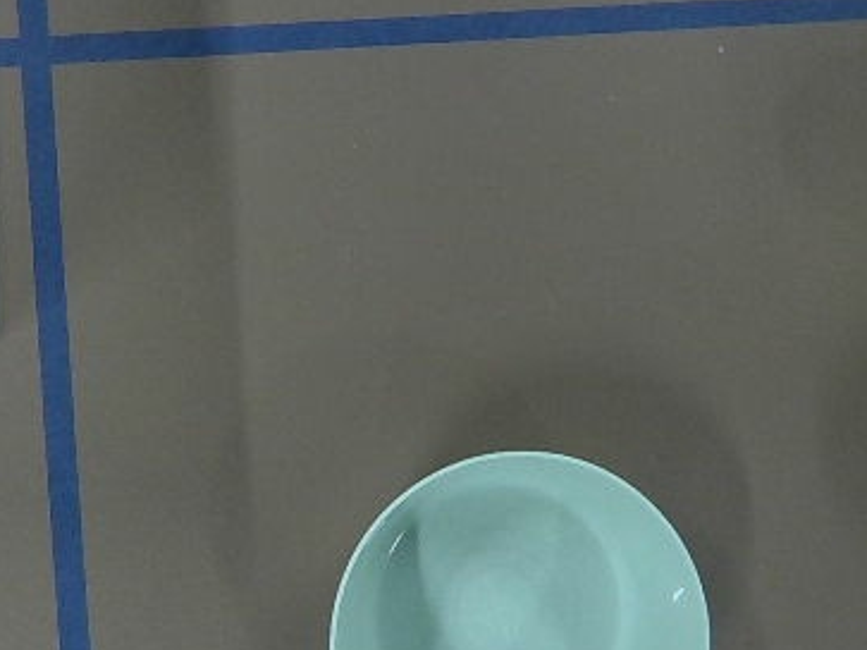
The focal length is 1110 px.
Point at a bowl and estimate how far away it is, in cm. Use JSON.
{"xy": [519, 617], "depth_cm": 38.1}
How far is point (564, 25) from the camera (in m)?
0.393
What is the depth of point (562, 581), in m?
0.383
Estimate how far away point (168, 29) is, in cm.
38.1
